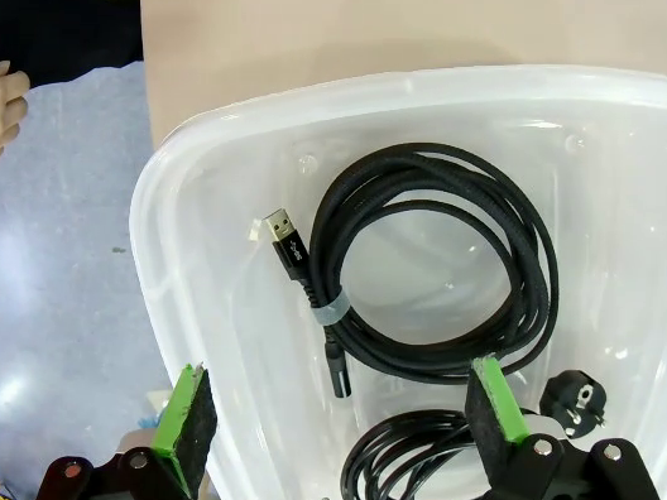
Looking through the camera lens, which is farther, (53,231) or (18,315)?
(18,315)

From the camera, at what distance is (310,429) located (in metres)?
0.265

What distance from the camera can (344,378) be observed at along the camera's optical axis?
9.78 inches

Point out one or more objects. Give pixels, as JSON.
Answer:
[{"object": "cable", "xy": [431, 162]}, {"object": "clear bin", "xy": [445, 75]}]

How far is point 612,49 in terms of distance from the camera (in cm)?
19.0

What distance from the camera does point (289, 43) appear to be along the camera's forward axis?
0.691 feet

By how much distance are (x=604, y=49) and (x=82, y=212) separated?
1.423 metres

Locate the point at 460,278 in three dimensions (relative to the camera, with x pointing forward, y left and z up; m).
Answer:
(0.244, -0.069, -0.015)

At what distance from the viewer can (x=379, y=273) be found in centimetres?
24.4

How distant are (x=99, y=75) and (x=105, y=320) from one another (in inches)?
32.23

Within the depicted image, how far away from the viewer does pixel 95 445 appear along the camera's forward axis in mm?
1767

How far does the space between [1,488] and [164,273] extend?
323.5cm

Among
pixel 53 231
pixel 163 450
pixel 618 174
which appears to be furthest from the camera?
pixel 53 231

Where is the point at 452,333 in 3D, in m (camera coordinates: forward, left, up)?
(0.256, -0.069, -0.049)

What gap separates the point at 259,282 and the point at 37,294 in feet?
5.331

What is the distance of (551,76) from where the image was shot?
10.1 cm

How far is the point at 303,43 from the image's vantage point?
21.0 cm

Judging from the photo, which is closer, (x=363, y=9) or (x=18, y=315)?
(x=363, y=9)
